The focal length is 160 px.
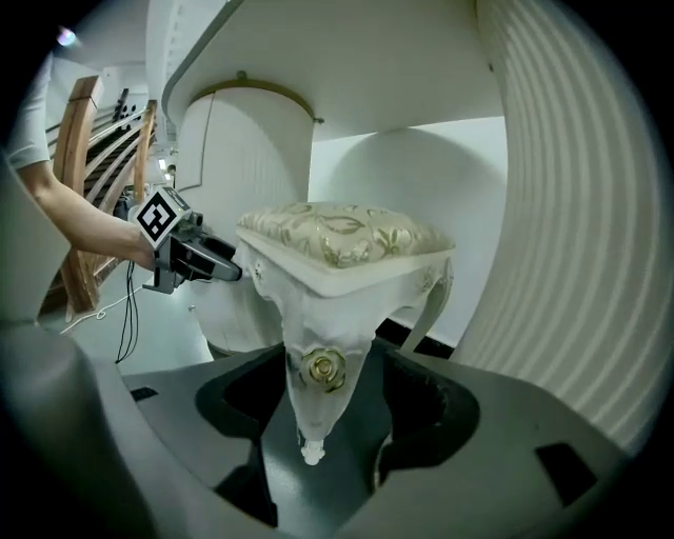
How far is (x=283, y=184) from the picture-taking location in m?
0.336

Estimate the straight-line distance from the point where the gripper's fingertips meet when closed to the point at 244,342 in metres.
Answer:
0.426

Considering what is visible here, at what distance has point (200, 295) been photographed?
0.335 metres

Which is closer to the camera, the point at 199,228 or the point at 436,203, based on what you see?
the point at 199,228

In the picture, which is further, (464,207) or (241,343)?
(241,343)

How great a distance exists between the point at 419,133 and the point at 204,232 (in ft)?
2.069

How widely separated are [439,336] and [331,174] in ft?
2.376

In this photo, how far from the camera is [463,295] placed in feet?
1.240

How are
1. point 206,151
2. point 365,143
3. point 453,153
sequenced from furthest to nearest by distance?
1. point 365,143
2. point 453,153
3. point 206,151

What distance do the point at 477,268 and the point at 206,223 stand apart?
2.165 feet

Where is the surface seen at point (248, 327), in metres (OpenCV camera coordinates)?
(-0.240, 0.160, 0.392)

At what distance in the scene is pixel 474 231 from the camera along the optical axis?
0.334m

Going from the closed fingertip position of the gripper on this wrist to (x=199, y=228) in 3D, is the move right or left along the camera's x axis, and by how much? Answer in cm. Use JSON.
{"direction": "left", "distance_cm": 24.5}

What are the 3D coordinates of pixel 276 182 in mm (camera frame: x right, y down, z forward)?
(-133, -195, 321)

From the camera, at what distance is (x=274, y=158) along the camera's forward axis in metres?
0.297

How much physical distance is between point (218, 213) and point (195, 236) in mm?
78

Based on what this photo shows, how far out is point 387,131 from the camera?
41.2 cm

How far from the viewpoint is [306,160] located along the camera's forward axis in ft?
1.246

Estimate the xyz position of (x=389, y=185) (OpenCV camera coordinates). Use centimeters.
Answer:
(17.0, -26.8, 46.3)

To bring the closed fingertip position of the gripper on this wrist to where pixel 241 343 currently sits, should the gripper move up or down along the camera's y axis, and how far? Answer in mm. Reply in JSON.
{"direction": "down", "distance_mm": 164}

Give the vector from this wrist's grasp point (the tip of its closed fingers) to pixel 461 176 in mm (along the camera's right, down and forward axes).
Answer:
(341, -301, 217)

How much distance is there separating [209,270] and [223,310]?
0.633 feet

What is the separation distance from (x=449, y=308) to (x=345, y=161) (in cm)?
62.6

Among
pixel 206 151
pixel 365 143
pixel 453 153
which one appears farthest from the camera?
pixel 365 143

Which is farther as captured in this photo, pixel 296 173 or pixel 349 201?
pixel 349 201

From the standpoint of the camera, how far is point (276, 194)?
33.1 centimetres

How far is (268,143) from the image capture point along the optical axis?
0.900 ft
